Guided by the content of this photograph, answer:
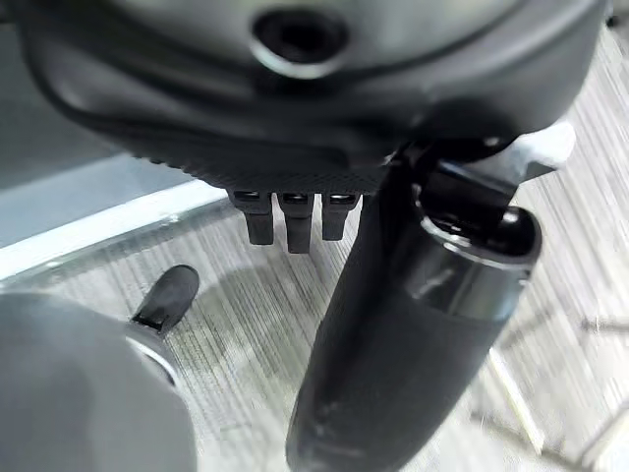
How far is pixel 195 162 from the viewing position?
0.068 metres

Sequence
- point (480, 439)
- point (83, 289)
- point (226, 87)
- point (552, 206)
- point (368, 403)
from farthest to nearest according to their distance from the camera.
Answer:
point (552, 206) → point (480, 439) → point (83, 289) → point (368, 403) → point (226, 87)

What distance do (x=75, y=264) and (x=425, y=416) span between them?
0.555m

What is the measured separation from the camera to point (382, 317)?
0.070 m

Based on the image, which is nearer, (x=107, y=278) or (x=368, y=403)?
(x=368, y=403)

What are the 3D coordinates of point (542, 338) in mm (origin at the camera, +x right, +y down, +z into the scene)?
(558, 238, 781)

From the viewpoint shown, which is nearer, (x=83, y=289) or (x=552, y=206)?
(x=83, y=289)

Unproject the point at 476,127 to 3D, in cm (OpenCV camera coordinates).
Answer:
(2.8, -2.2, 5.6)

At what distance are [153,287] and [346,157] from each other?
58.6 centimetres

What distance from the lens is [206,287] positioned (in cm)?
60.4

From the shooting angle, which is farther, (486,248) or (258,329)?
(258,329)

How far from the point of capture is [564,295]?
0.810m

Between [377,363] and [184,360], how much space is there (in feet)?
2.026

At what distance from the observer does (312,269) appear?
0.666 m

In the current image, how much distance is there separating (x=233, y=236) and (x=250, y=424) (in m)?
0.383

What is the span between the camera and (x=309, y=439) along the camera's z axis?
0.097 metres

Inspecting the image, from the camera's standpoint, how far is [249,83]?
0.050 metres

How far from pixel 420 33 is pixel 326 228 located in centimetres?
12.5

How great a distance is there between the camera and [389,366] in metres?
0.074

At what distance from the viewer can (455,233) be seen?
0.062 metres

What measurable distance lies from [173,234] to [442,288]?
0.633 meters

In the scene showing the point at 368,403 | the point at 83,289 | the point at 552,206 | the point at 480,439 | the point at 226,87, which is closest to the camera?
the point at 226,87

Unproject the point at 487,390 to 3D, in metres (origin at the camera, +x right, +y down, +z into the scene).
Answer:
(0.388, 0.348, 0.726)
